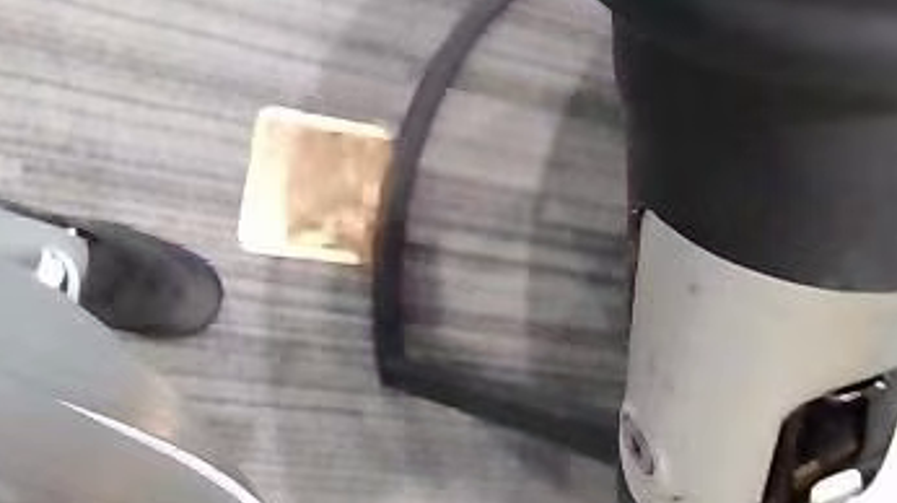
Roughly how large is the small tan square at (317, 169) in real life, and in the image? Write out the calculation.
True size ~ 10.2 cm
Edges: (303, 258), (326, 114)
Size in the image = sqrt((326 - 303)**2 + (258 - 114)**2) = 146 px
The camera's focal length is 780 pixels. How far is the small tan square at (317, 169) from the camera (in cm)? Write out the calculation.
Distance from the camera = focal length * true size / size in the image = 780 * 10.2 / 146 = 54.5 cm
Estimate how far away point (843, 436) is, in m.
0.078
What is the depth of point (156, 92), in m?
0.526
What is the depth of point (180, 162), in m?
0.522
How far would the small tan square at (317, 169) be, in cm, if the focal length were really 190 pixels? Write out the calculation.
Distance from the camera = focal length * true size / size in the image = 190 * 10.2 / 146 = 13.3 cm
